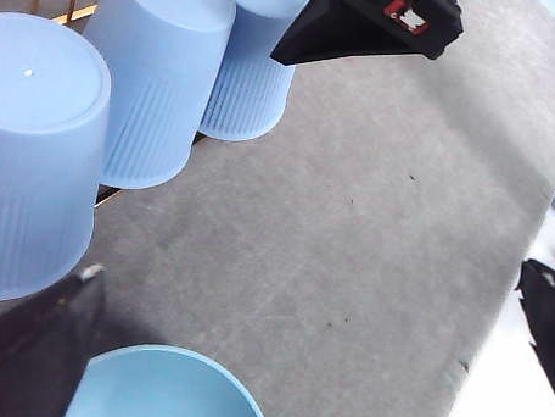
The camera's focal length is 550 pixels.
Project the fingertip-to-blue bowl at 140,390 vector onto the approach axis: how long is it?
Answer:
0.107 m
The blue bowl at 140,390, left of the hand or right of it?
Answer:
left
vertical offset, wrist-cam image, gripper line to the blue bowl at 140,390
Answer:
down 0.135 m
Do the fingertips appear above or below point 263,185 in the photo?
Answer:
below
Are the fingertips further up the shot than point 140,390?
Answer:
yes
